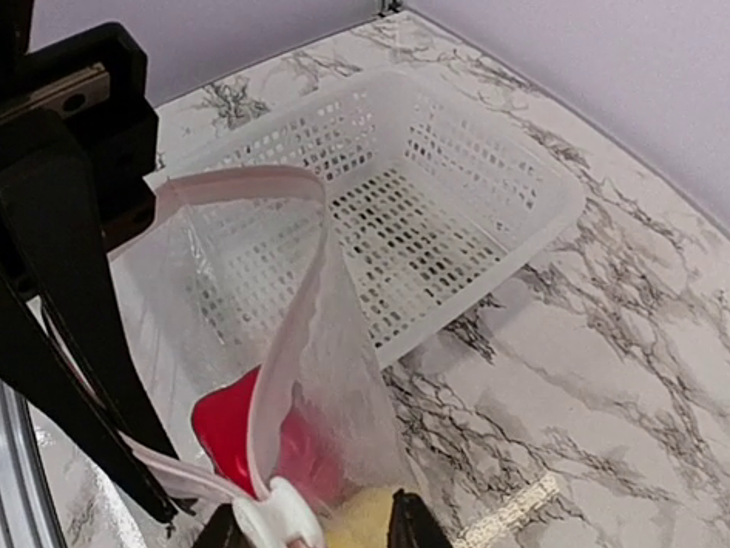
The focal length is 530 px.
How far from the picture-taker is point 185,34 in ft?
2.324

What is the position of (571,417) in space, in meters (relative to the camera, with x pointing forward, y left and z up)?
(0.402, -0.169, -0.116)

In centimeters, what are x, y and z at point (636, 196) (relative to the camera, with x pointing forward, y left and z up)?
(54.0, -30.5, 8.2)

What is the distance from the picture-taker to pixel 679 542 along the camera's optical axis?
13.05 inches

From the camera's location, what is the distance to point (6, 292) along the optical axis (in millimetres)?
83

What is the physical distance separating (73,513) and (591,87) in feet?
2.389

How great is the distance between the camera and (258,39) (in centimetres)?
78.6

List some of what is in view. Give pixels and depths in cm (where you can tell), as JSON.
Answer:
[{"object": "zipper", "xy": [295, 337]}, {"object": "white slider", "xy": [281, 519], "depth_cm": 8.9}]

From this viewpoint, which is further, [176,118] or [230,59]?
[230,59]

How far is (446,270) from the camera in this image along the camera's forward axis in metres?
0.488

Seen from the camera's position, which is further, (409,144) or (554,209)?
(409,144)

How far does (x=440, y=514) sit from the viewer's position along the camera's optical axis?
1.193ft

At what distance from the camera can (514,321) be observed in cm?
45.8

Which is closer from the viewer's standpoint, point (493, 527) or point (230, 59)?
point (493, 527)

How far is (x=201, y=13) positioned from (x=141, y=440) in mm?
760

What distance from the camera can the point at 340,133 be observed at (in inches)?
20.62

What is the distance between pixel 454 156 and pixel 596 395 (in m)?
0.259

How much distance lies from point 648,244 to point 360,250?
301mm
